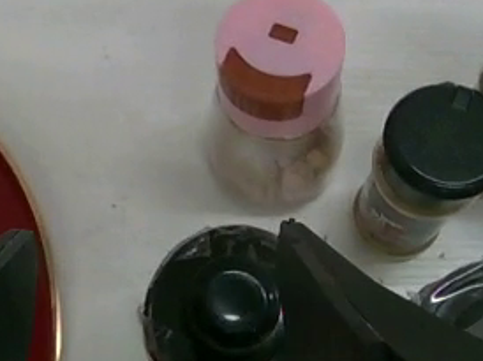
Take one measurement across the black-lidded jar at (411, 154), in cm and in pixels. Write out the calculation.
Actual size ~ 3.6 cm
Opposite edges: (384, 127), (462, 206)
Size in the image = sqrt((462 - 384)**2 + (206 - 127)**2) = 111 px
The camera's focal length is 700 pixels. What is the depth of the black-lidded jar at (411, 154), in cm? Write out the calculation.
Distance from the camera = focal length * actual size / size in the image = 700 * 3.6 / 111 = 22.7 cm
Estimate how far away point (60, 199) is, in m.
0.346
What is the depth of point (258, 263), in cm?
19.1
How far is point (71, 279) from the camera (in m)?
0.331
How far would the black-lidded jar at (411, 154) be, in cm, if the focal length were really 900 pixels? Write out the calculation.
Distance from the camera = focal length * actual size / size in the image = 900 * 3.6 / 111 = 29.2 cm
